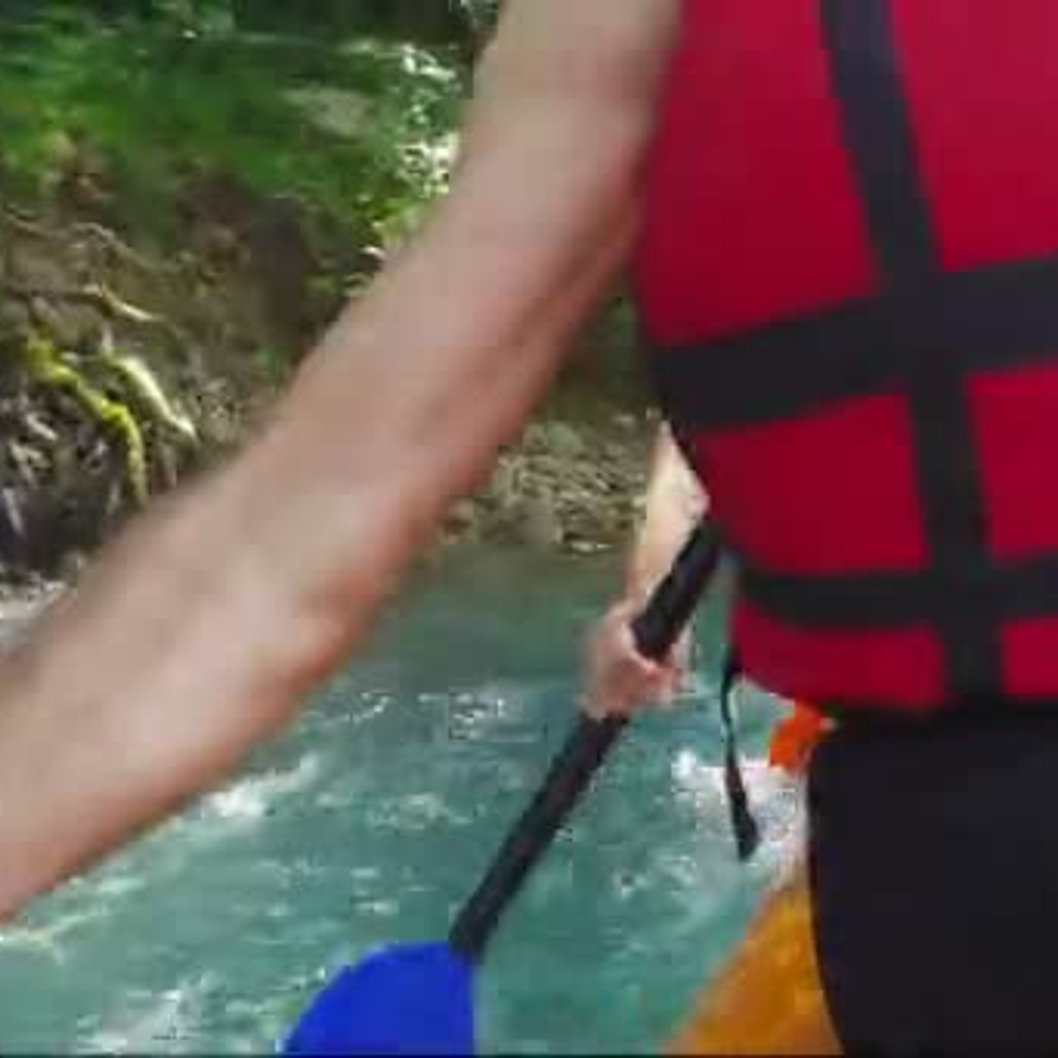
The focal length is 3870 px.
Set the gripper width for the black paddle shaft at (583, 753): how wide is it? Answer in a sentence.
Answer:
To fit around the black paddle shaft at (583, 753), the fingers should spread 0.03 m.
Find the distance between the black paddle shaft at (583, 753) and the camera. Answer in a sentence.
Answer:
In this image, the depth of the black paddle shaft at (583, 753) is roughly 2.88 m.
